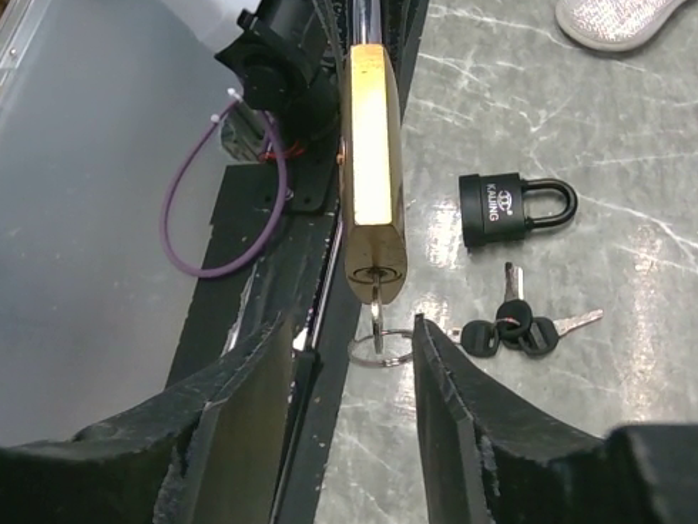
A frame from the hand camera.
[request] The length of the black padlock is what? Report lengths in mm. Leave out the unit.
[reply] 88
[request] Please tell me the depth of the black padlock as seen from the camera. Report lengths in mm. Leave out the unit.
[reply] 425
[request] For a two-finger grasp, how wide is the black padlock? Report lengths in mm. Leave out the unit.
[reply] 51
